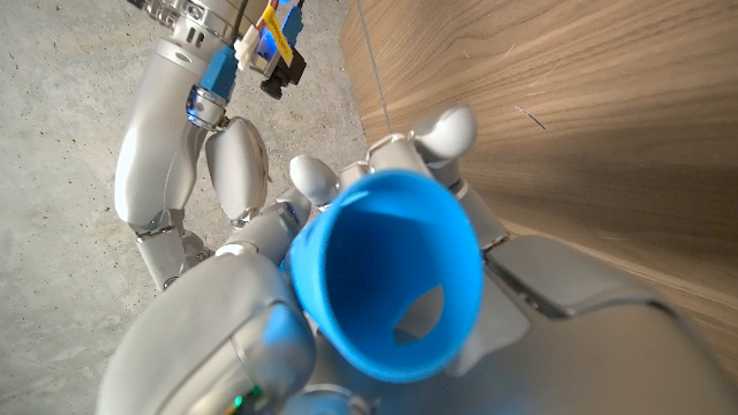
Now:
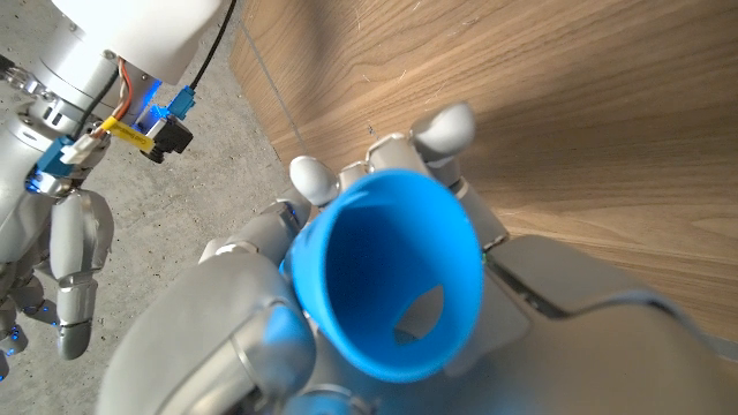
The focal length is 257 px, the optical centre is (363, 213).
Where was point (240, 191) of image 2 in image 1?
[324, 158]
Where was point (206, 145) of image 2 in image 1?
[306, 111]
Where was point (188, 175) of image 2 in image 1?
[286, 135]
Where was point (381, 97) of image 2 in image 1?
[478, 76]
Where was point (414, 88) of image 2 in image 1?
[520, 67]
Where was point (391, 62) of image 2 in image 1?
[498, 36]
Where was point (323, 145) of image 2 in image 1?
[407, 125]
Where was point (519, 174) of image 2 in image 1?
[640, 189]
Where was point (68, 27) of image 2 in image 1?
out of view
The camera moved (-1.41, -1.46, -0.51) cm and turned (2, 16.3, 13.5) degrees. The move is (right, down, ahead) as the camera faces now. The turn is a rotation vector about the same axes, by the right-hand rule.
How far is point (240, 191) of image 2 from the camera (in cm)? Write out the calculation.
In image 1: (324, 158)
Lens distortion: small
Corrected for the turn = (324, 158) rotated by (-2, -16.3, -13.5) degrees = (232, 183)
Shift in x = 232 - 240 = -8 px, too small to triangulate
Depth: about 73.0 cm
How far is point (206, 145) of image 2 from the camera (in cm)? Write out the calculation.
In image 1: (306, 111)
Lens distortion: small, but non-square pixels can throw off triangulation
Depth: about 67.9 cm
